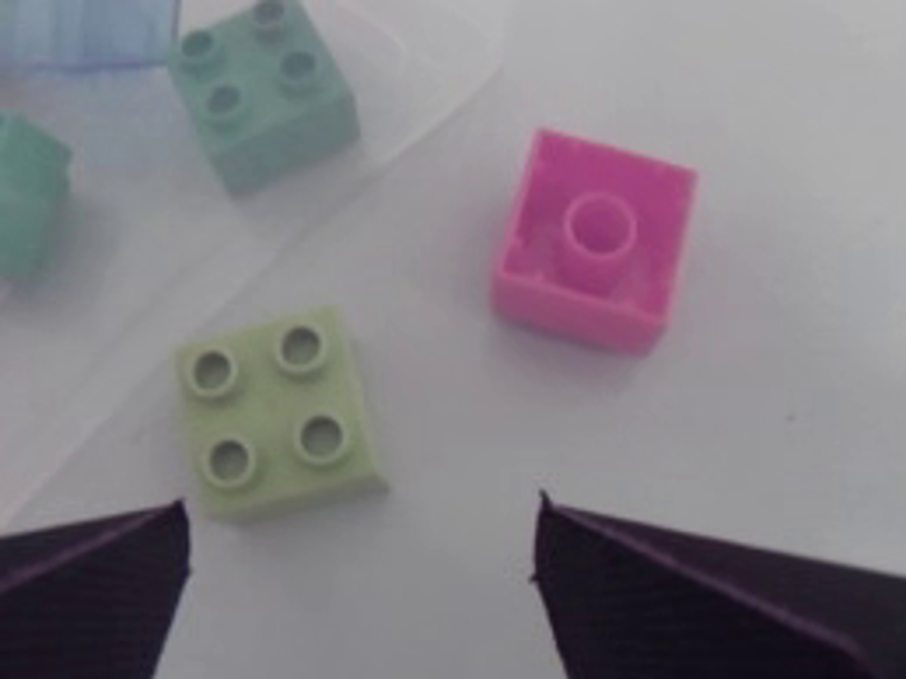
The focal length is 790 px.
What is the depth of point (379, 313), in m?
0.158
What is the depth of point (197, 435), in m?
0.133
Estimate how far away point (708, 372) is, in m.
0.143
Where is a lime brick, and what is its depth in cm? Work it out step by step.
Location: (281, 411)
Edges: (251, 327), (297, 506)
Span in the image = sqrt((297 - 251)^2 + (506 - 327)^2) = 185 px
Actual span: about 3.2 cm
Depth = focal length * actual span / span in the image = 790 * 3.2 / 185 = 13.7 cm
